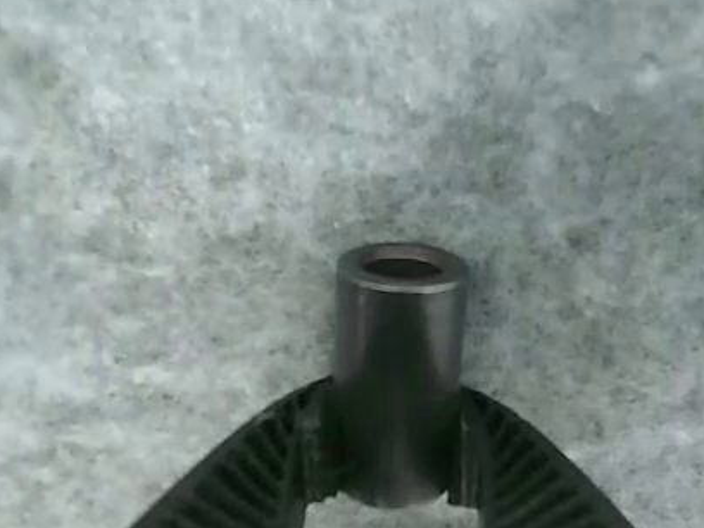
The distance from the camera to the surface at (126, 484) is 5.4 inches.
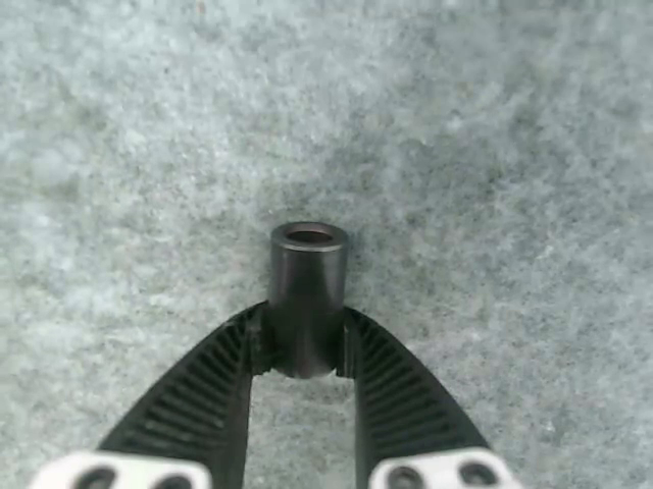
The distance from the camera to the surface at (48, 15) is 4.3 inches.
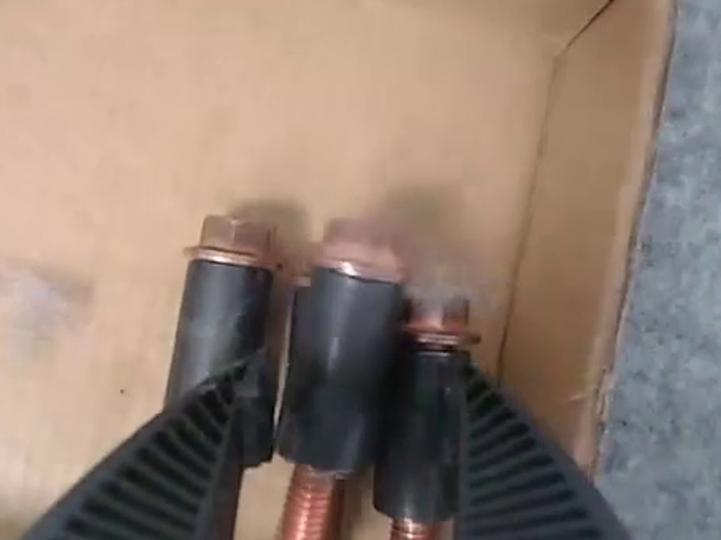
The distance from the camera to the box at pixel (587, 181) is 6.1 inches.
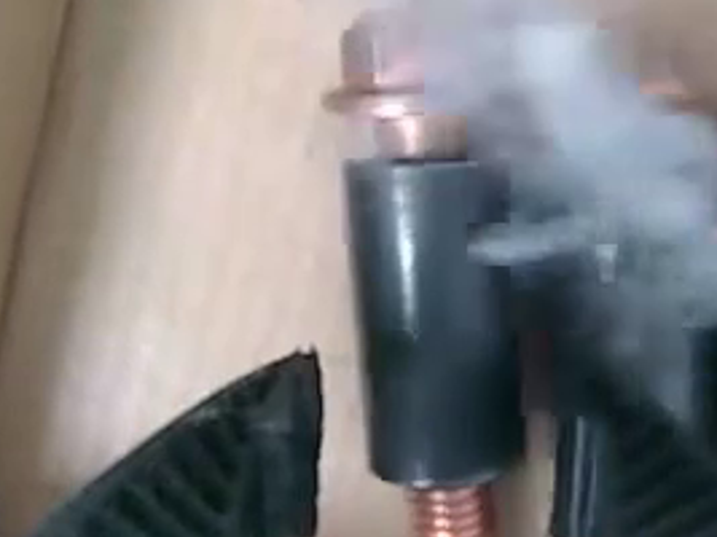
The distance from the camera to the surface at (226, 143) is 5.9 inches.
